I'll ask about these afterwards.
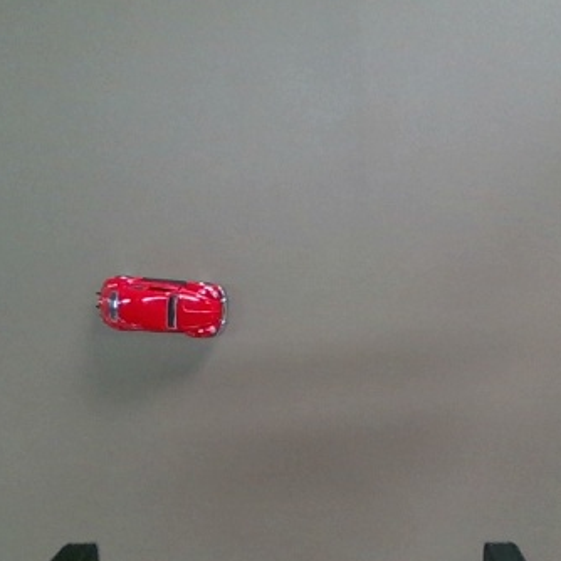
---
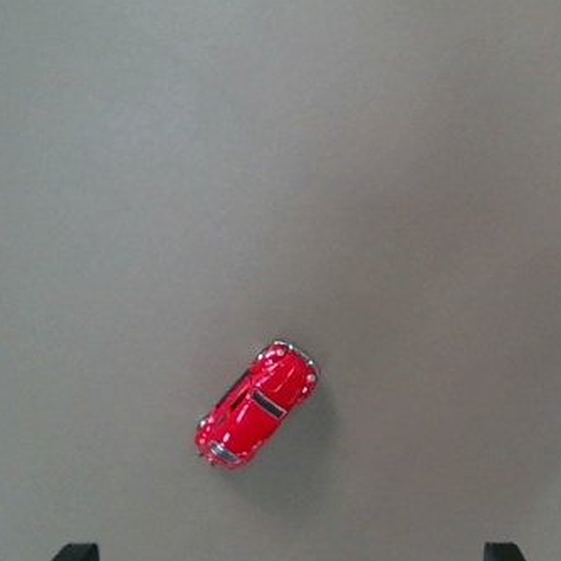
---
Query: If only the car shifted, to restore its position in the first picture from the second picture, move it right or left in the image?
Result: Left
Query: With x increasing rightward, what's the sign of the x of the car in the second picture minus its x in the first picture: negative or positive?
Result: Positive
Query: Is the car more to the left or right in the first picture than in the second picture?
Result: Left
